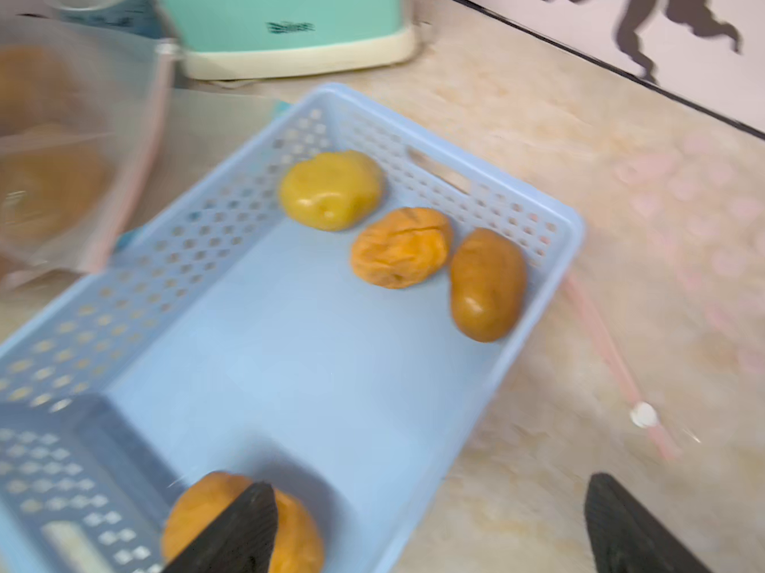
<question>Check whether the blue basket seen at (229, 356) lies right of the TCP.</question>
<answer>nope</answer>
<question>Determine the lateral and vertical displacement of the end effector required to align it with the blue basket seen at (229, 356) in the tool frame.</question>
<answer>left by 16.5 centimeters and down by 10.0 centimeters</answer>
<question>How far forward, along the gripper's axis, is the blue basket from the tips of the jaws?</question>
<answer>18.8 centimeters</answer>
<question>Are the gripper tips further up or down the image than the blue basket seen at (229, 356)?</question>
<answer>down</answer>
